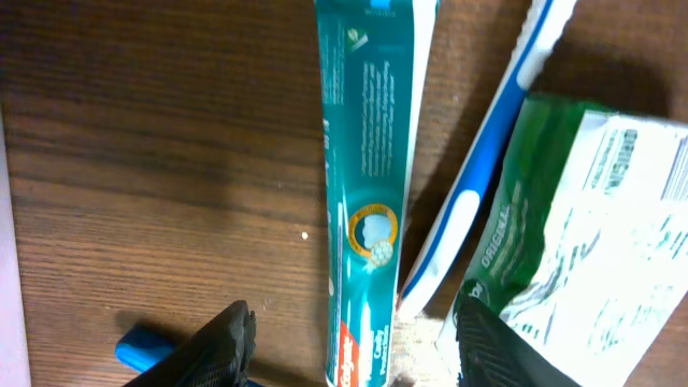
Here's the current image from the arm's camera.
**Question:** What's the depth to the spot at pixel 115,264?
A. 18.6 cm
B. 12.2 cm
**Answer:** B

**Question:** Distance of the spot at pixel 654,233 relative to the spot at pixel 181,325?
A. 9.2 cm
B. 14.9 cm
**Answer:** B

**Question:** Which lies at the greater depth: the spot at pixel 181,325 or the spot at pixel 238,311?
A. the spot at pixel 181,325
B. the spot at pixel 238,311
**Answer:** A

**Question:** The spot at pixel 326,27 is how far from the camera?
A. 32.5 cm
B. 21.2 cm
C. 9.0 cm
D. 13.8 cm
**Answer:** C

